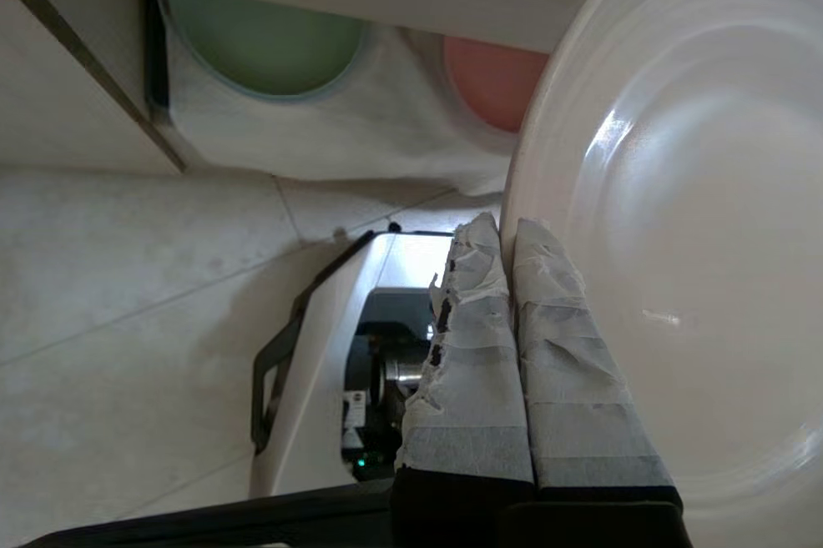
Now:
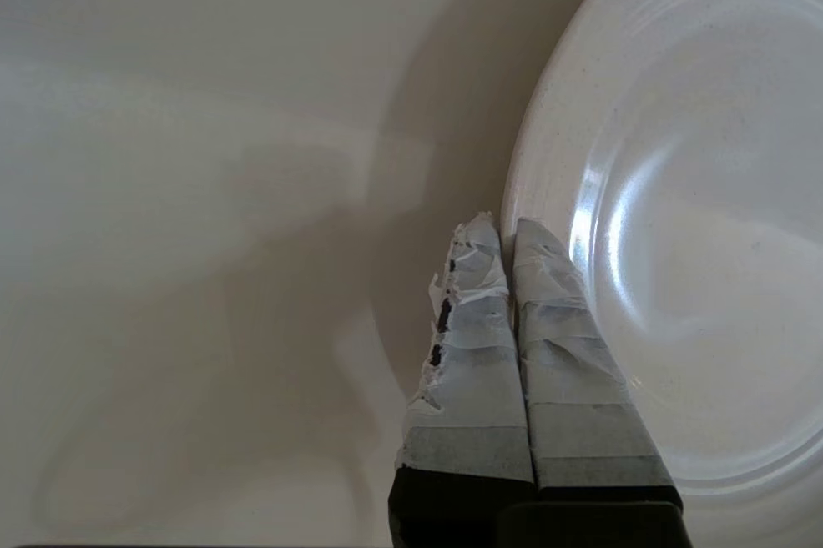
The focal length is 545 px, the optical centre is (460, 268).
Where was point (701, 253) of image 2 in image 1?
out of view
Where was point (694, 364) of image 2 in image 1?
out of view
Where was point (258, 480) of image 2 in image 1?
out of view
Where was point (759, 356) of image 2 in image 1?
out of view
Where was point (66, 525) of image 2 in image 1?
out of view
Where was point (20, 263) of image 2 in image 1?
out of view
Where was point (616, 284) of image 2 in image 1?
out of view
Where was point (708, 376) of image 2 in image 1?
out of view
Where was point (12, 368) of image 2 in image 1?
out of view
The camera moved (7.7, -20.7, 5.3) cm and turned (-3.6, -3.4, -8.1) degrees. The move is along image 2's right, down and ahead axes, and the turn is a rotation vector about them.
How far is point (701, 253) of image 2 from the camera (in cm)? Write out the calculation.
Same point in image 1: out of view, so can't triangulate
Estimated depth ≈ 19.0 cm
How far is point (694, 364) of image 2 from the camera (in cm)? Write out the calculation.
Same point in image 1: out of view, so can't triangulate
Estimated depth ≈ 19.6 cm
